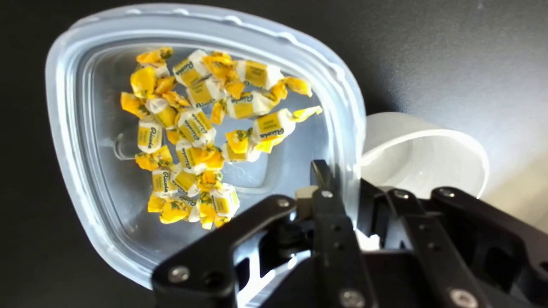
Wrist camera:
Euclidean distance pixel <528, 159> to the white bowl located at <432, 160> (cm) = 18.5
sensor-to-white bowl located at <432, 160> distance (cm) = 32.0
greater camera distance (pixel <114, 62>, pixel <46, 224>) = pixel <46, 224>
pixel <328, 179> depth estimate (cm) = 14.4
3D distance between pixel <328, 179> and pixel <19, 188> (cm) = 29.6
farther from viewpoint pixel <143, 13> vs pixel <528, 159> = pixel <528, 159>
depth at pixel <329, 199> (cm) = 12.4
